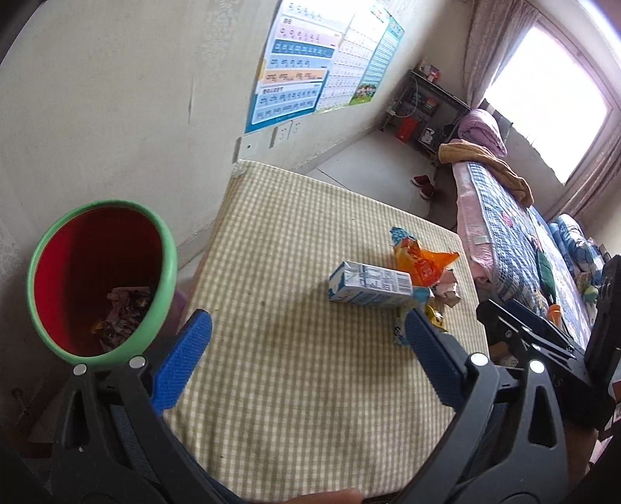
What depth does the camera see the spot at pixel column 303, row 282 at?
The spot at pixel column 303, row 282 sits about 33.0cm away.
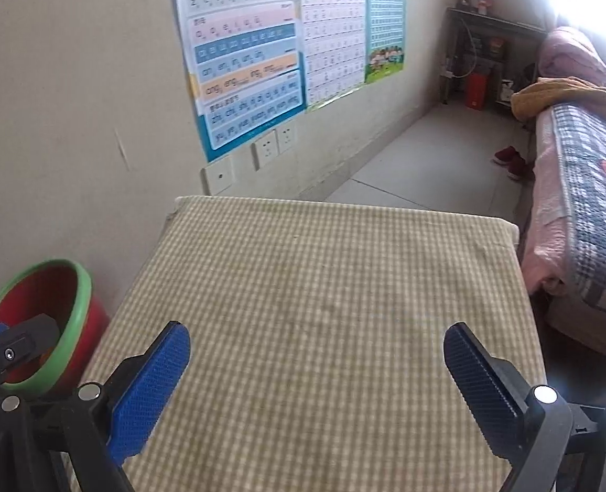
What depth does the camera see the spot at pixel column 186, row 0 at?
The spot at pixel column 186, row 0 sits about 49.1cm away.
